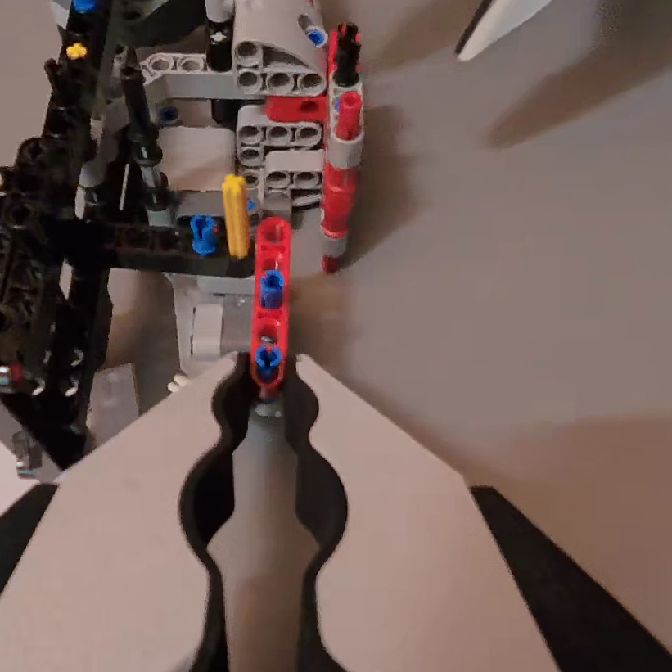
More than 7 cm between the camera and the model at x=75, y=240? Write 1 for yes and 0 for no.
1
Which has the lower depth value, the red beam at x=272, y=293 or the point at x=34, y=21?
Looks like the red beam at x=272, y=293.
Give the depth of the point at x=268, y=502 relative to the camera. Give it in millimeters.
It's about 162 mm away.
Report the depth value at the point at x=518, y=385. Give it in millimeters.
Maybe 171 mm.
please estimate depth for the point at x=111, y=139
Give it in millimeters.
The camera is 163 mm from the point at x=111, y=139.
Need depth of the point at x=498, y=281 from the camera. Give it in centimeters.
About 19 cm.
